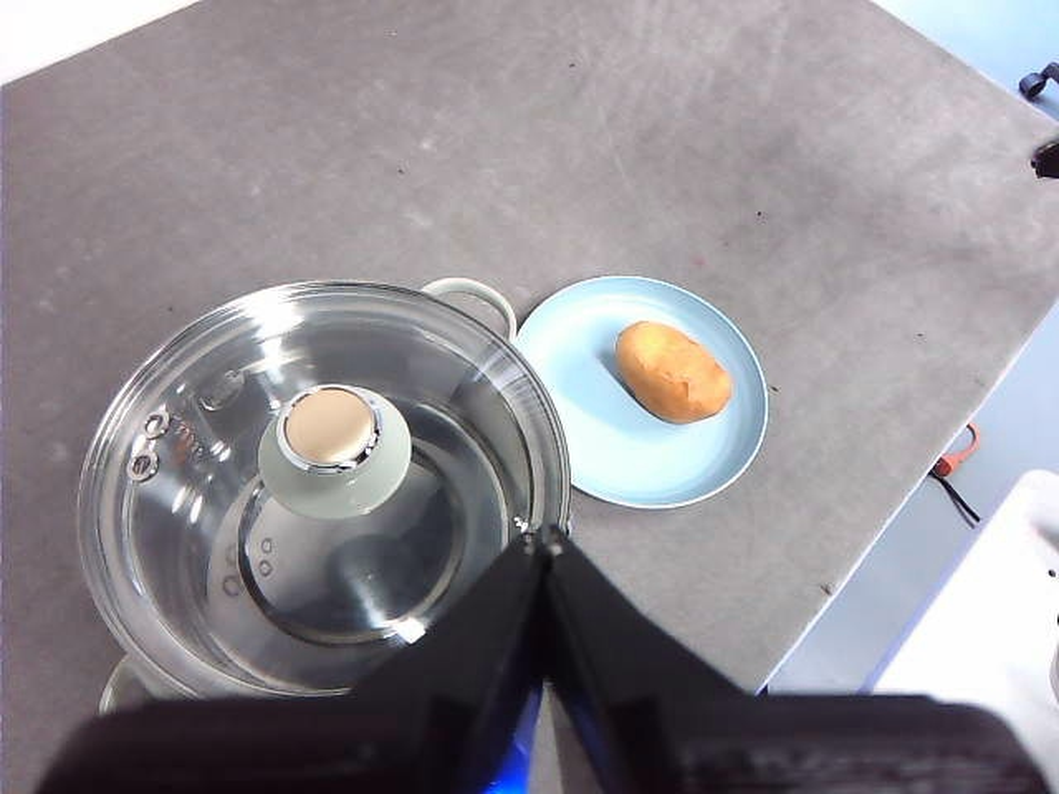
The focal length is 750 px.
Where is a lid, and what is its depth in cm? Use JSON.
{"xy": [323, 480], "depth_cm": 34.4}
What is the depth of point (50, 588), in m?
0.482
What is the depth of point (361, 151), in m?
0.680
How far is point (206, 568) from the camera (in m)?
0.420
